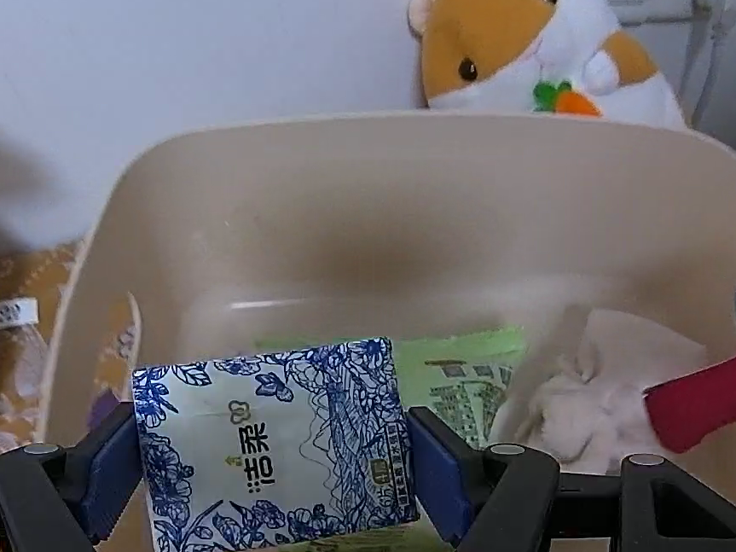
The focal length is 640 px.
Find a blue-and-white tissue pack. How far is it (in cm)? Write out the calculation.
Pixel: (285, 445)
Edges: (143, 465), (407, 431)
Apparent size = sqrt((407 - 143)^2 + (465 - 431)^2) = 266 px
Actual size ≈ 5.8 cm
Distance from the camera = focal length * actual size / apparent size = 640 * 5.8 / 266 = 14.0 cm
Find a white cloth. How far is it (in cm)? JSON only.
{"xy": [588, 418], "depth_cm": 22.7}
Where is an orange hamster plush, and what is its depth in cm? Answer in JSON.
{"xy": [512, 33], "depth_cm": 27.5}
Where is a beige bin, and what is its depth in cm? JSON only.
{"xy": [398, 222], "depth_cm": 30.7}
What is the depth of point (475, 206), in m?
0.296
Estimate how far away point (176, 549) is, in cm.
12.7
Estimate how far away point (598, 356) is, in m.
0.252
